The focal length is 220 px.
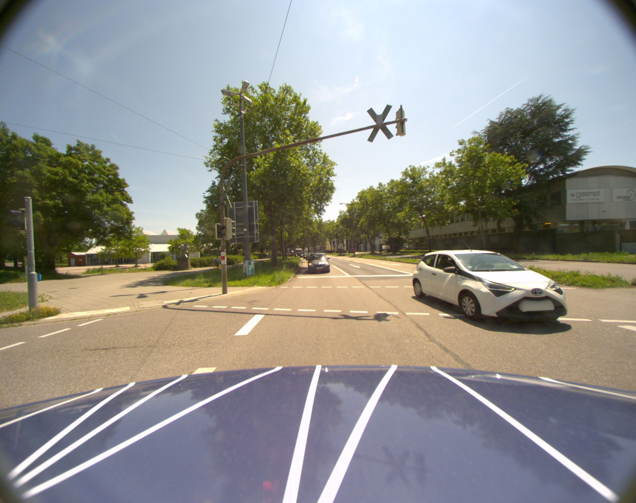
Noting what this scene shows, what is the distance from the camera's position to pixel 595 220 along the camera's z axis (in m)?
25.6

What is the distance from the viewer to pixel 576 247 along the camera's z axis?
24.7m

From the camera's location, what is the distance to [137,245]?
51.7 meters

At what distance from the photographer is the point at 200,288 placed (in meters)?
12.0

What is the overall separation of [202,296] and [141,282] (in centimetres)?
992

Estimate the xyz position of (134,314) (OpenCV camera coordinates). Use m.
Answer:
(-5.53, 1.80, 6.68)

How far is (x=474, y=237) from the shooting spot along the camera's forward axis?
39.4 meters

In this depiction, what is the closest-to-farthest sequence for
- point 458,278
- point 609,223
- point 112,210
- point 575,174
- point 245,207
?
point 458,278 < point 245,207 < point 112,210 < point 575,174 < point 609,223

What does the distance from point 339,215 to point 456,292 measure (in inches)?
2277

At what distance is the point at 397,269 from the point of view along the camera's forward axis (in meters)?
17.3

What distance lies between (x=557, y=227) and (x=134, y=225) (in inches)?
1944

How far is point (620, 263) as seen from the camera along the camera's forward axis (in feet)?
42.9

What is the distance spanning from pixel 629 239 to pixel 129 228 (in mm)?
50811

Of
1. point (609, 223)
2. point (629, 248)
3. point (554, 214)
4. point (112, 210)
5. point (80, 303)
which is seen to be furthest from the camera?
point (609, 223)

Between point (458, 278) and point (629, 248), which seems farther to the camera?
point (629, 248)

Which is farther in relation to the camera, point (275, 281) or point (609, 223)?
point (609, 223)

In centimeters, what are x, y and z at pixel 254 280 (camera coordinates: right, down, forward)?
(-375, 151, 1284)

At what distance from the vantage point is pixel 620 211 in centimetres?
2527

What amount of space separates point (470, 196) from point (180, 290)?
90.7 feet

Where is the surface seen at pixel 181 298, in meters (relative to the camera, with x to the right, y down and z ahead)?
(-5.64, 1.79, 9.13)

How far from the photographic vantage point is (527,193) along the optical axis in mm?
25183

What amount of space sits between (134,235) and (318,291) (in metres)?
26.0

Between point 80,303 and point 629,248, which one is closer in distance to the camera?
point 80,303
